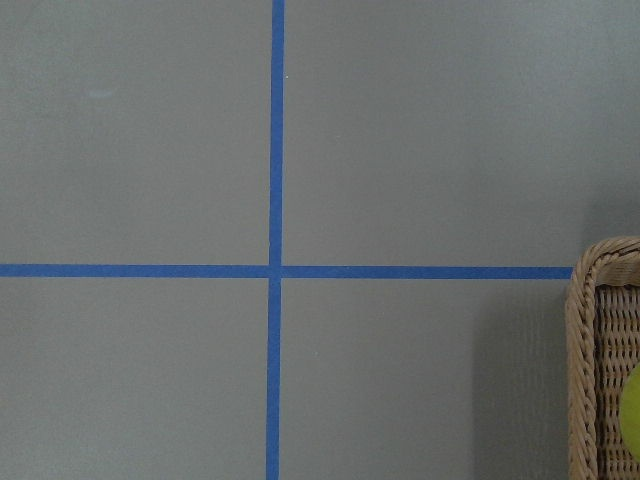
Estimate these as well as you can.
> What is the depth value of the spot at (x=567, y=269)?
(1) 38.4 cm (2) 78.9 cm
1
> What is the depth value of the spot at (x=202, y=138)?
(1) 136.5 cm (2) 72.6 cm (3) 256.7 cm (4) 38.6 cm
4
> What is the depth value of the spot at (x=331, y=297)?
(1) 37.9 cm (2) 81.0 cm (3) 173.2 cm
1
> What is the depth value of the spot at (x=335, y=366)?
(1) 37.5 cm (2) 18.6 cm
1
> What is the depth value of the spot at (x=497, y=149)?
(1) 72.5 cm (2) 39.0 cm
2
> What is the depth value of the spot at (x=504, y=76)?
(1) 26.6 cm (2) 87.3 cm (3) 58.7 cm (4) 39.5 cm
4
